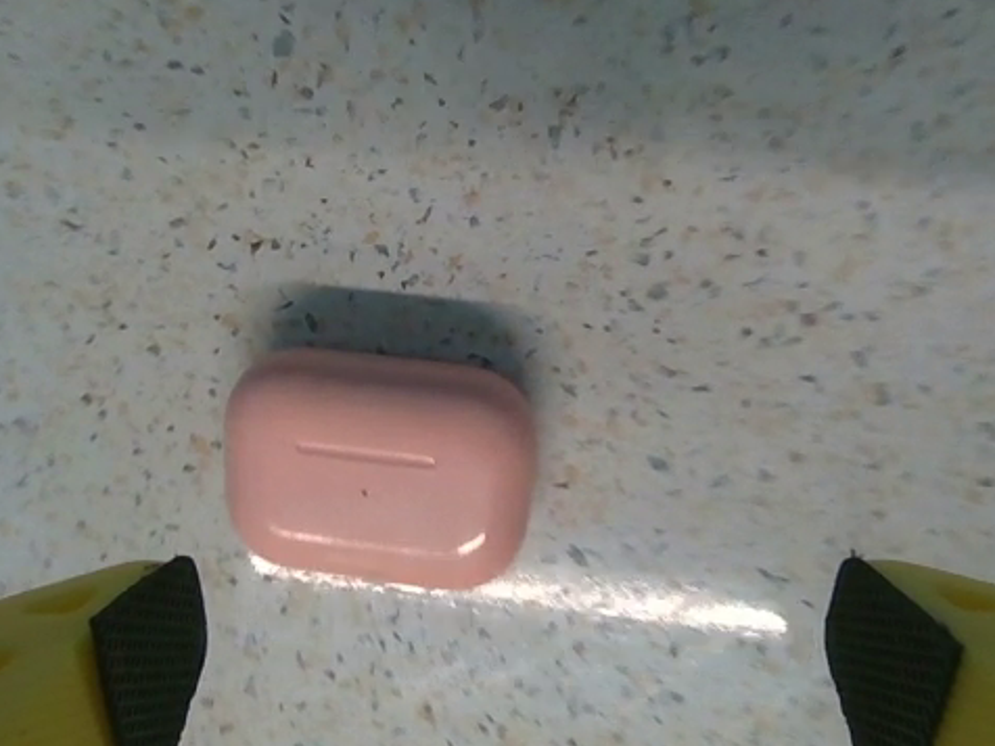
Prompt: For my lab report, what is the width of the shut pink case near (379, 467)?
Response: About 2.3in.

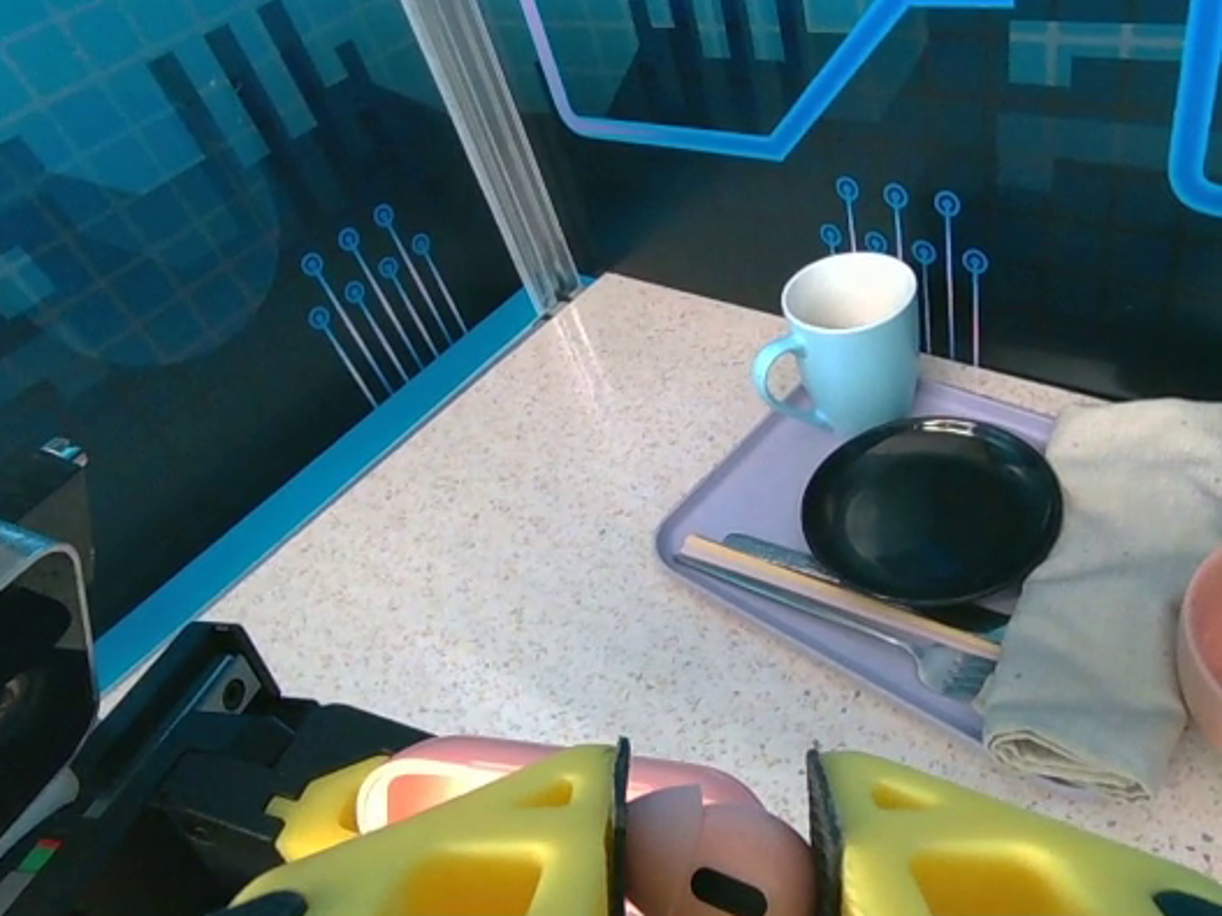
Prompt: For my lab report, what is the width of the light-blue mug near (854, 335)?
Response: About 3.7in.

